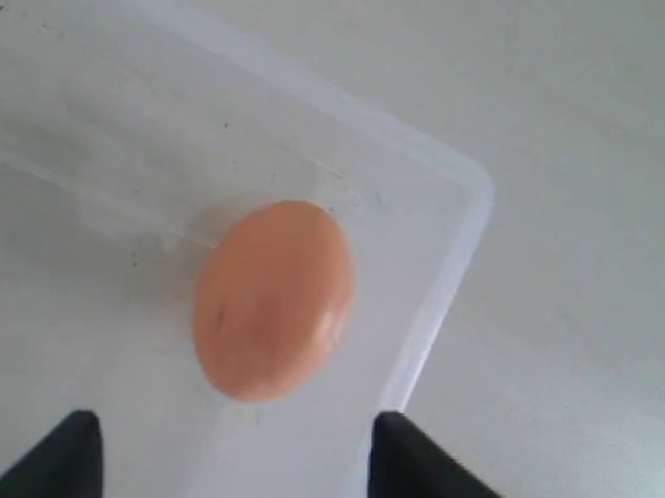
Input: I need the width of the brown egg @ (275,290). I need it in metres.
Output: 0.040
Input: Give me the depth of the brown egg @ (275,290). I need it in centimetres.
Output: 16.0
